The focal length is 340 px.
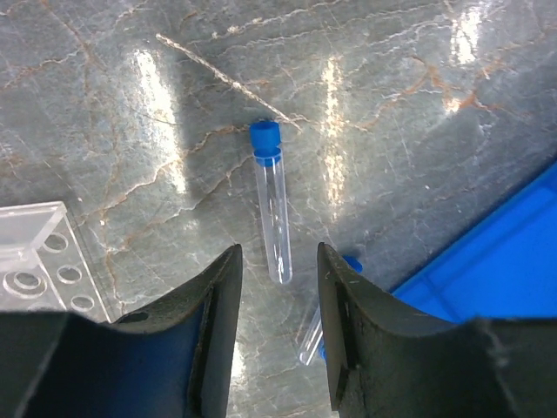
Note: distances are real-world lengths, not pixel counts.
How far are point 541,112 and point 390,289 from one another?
4.90 inches

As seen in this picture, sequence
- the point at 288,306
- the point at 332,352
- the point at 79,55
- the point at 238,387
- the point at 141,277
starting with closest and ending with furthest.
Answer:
the point at 332,352, the point at 79,55, the point at 141,277, the point at 288,306, the point at 238,387

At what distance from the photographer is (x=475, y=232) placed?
192 mm

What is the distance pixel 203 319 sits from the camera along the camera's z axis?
8.1 cm

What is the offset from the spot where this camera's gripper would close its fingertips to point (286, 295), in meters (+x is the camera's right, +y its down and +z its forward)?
(0.004, 0.032, 0.052)

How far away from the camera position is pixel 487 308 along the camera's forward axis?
6.48 inches

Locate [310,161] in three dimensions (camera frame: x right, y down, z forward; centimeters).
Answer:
(1.3, -2.3, 16.1)

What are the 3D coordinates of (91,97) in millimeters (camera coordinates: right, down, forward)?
(-75, -44, 132)

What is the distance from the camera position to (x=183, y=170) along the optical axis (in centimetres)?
15.3

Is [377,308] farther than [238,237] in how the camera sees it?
No

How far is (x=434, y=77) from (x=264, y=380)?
0.21 m

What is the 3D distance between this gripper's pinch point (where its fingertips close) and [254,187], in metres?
0.04

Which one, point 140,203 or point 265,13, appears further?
point 140,203

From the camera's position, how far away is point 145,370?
0.05m

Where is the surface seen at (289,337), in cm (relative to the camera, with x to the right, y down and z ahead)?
(0.4, 8.2, 21.9)

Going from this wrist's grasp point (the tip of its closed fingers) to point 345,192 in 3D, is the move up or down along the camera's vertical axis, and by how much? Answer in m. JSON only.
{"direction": "up", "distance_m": 0.028}

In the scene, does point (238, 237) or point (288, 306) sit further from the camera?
point (288, 306)

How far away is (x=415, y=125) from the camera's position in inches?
6.33

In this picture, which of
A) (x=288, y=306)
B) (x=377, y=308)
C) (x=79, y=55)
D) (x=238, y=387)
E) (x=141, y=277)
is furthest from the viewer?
(x=238, y=387)

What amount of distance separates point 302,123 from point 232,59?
0.04 m

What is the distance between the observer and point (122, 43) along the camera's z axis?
125 millimetres

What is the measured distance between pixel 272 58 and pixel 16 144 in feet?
0.36

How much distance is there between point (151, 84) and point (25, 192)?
0.07m

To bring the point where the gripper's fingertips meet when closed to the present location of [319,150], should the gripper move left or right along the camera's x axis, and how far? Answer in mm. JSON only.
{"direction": "right", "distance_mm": 19}

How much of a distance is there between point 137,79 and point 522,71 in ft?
0.56

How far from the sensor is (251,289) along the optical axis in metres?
0.19

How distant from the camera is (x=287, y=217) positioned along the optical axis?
0.571 ft
